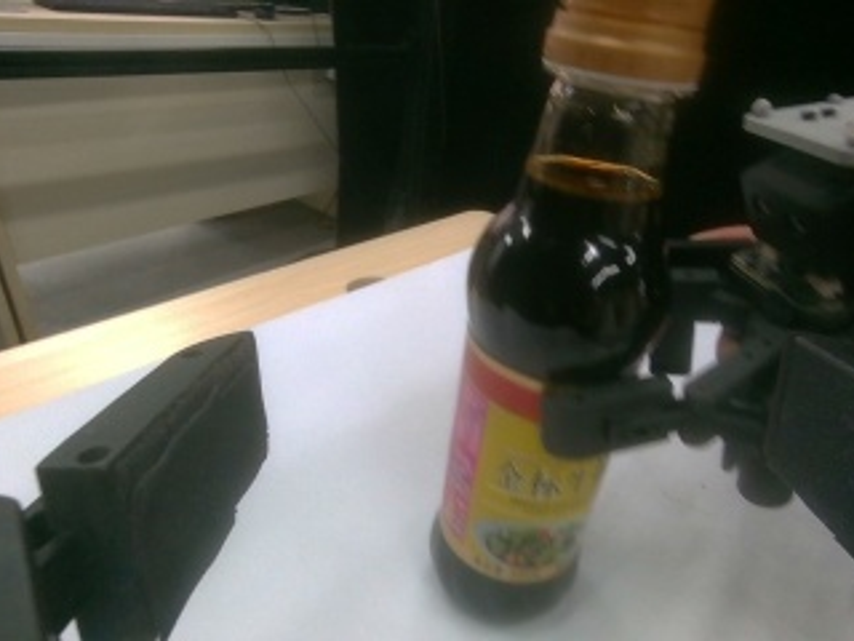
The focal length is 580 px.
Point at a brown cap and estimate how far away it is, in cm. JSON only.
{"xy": [631, 38], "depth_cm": 13.5}
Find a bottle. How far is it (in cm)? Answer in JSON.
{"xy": [567, 281], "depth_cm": 16.2}
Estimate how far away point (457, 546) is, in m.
0.229
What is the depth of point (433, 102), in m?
1.353
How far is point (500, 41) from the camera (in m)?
1.168
